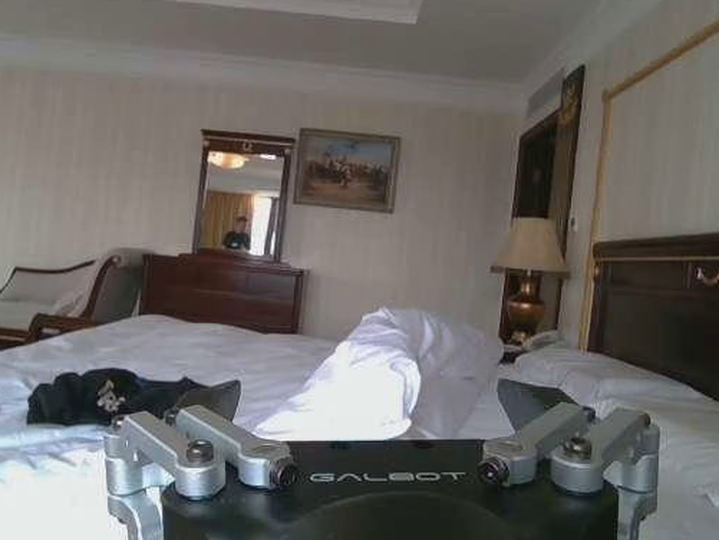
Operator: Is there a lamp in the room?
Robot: Yes, there is a lamp.
Operator: How far from the camera would you say point [40, 308] is? Measure in centimetres.
Robot: around 391 centimeters
Operator: Camera-to-point at [95, 397] range? Measure in centimetres.
Robot: around 109 centimeters
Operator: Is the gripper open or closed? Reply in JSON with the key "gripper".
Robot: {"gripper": "open"}
Operator: Which is nearer to us in this shot, point [594, 124] or point [19, 135]?
Robot: point [594, 124]
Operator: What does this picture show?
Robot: A robot gripper is in front of a bed with rumpled white bedding in a room with a lamp, a mirror and wooden furniture.
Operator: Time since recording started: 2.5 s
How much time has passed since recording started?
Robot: 2.5 seconds have passed since recording started.
Operator: For point [96, 497] and point [92, 52], which is farther from the camera?
Robot: point [92, 52]
